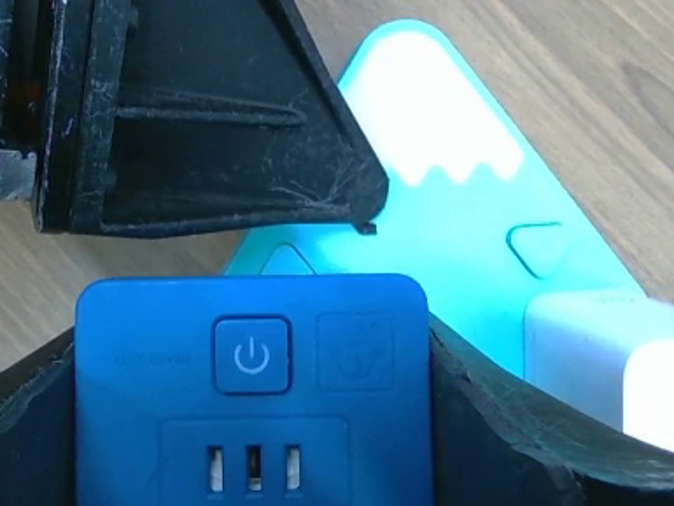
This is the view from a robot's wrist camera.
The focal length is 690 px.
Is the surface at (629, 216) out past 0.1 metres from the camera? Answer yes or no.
Yes

